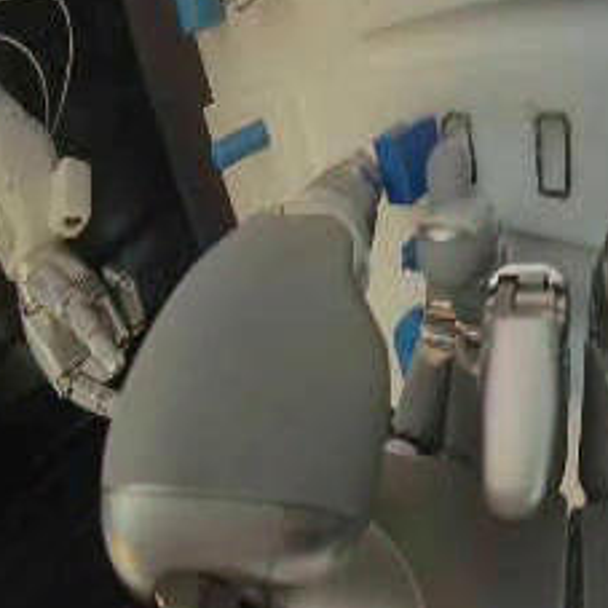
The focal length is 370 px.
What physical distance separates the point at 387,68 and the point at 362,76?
0.016m

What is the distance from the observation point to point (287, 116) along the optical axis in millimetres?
207

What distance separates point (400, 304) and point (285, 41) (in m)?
0.140

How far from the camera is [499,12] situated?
0.283 feet

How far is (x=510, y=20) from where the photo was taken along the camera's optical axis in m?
0.085

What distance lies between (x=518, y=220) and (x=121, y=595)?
106.5cm

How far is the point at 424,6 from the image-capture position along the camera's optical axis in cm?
10.2

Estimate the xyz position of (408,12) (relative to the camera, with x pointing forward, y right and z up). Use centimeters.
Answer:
(10.8, 3.5, 8.3)

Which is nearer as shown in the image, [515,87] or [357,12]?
[515,87]

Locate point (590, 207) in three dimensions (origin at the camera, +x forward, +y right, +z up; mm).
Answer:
(88, 88, 22)

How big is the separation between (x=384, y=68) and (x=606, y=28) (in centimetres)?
8.9

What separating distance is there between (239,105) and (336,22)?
0.123 meters

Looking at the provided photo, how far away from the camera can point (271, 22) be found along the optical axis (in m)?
0.183

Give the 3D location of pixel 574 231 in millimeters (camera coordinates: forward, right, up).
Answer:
(96, 88, 17)

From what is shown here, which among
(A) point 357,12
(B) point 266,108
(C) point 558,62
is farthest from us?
(B) point 266,108

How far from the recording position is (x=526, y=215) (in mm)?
109

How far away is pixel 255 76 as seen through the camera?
0.728 feet

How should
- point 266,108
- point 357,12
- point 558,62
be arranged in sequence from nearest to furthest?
point 558,62, point 357,12, point 266,108

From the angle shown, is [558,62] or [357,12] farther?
[357,12]

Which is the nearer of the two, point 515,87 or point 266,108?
point 515,87

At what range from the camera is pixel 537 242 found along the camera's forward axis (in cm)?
11.3

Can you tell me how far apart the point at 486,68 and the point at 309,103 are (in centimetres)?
10.7

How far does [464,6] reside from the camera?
0.310ft
